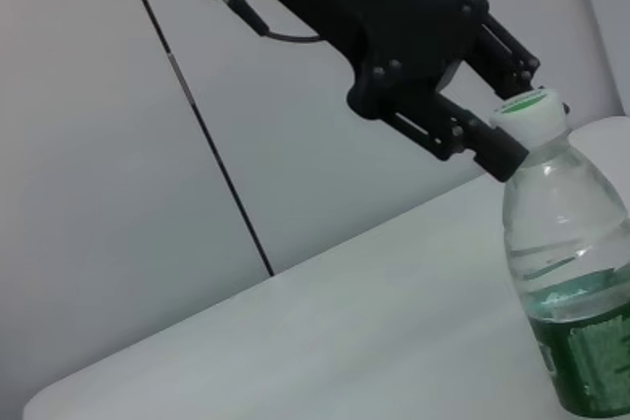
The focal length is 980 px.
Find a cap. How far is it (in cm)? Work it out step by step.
Pixel: (533, 117)
Edges: (506, 131), (563, 103)
Apparent size = sqrt((563 - 506)^2 + (131 - 103)^2) = 64 px
Real size: about 2.6 cm
Depth = focal length * real size / apparent size = 980 * 2.6 / 64 = 39.8 cm
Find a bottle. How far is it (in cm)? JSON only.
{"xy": [577, 262], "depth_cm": 42.6}
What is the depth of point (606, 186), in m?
0.429
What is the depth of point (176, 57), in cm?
80.6
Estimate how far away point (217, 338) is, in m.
0.784
